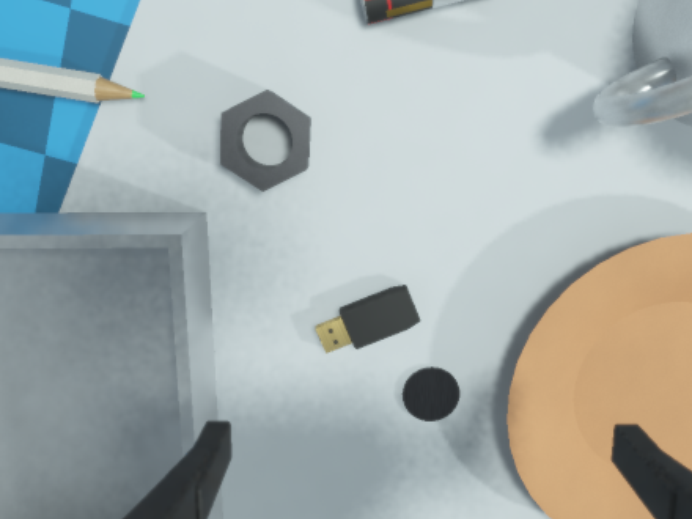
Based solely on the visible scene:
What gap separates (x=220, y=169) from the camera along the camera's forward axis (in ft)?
0.824

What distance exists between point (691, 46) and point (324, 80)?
12.7 centimetres

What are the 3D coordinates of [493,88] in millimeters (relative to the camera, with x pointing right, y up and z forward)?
(57, 66, 246)

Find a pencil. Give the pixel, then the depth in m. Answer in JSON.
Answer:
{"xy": [3, 73], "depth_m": 0.232}

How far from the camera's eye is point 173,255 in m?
0.215

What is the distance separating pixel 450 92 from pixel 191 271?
0.120m

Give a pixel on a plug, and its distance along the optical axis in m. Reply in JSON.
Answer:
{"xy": [370, 320], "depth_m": 0.260}

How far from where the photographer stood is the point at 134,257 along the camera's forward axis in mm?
256

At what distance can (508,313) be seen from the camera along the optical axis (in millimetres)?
268

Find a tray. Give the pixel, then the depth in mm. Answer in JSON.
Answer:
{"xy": [27, 368], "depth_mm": 267}

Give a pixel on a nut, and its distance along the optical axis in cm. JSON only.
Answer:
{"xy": [241, 156], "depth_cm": 23.3}

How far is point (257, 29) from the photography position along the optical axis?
0.239 metres

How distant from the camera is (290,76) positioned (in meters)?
0.243

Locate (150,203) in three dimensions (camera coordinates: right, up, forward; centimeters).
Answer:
(-7.8, 2.2, 25.4)

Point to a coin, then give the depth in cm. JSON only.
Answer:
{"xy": [431, 393], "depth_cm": 27.4}

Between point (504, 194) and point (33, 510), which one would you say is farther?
point (33, 510)

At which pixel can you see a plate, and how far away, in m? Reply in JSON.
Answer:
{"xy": [689, 375], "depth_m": 0.272}

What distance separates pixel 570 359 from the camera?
0.868ft

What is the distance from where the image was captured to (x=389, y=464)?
28.4cm

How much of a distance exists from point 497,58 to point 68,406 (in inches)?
8.89

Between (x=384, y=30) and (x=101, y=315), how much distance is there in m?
0.160
